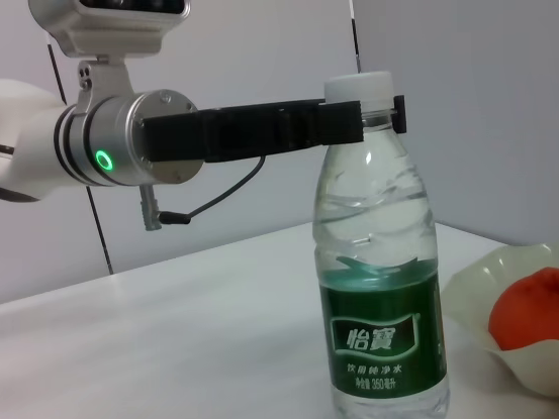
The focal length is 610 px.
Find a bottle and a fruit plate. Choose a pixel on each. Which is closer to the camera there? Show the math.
Bottle: at (376, 254), depth ≈ 29.5 cm
Fruit plate: at (549, 368), depth ≈ 36.8 cm
Compare the depths: 29.5 < 36.8
Closer to the camera: bottle
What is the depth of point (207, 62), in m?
0.821
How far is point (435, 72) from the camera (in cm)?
74.4
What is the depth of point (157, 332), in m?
0.611
